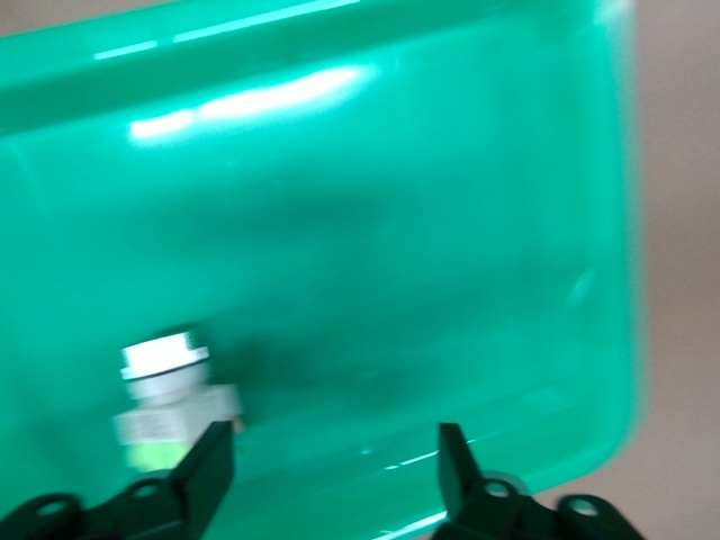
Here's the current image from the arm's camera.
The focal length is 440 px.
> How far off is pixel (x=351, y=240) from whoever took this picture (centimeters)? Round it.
21 centimeters
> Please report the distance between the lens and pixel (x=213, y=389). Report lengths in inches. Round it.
8 inches
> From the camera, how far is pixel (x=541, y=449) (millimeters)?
257 millimeters
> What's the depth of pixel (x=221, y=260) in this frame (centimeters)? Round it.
20 centimeters
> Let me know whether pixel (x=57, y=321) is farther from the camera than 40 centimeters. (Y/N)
N
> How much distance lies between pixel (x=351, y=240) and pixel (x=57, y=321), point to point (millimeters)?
139 millimeters
